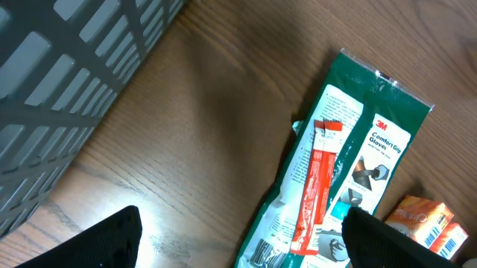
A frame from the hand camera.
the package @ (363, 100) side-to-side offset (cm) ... right: 14.1
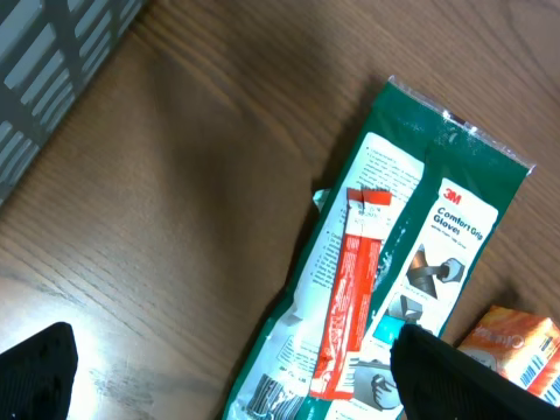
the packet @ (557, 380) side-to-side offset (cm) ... right: 24.7
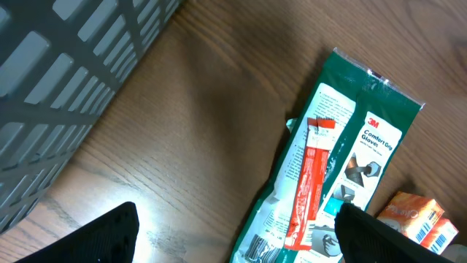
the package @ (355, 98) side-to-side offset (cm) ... right: 14.1
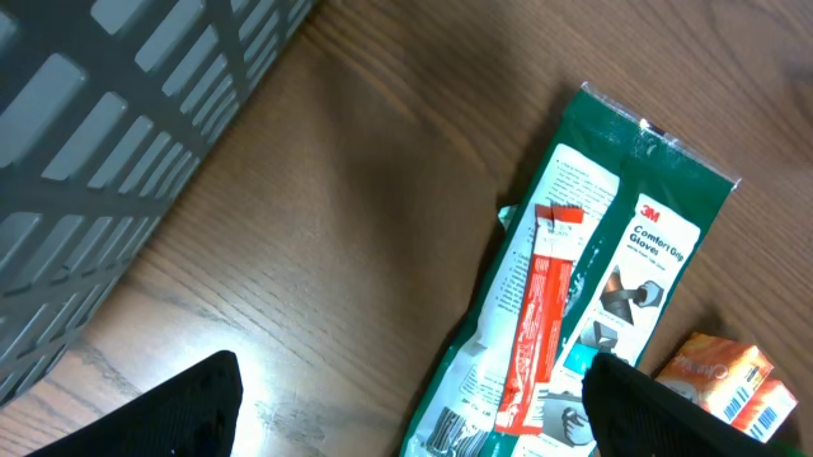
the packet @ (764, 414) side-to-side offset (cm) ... right: 24.7
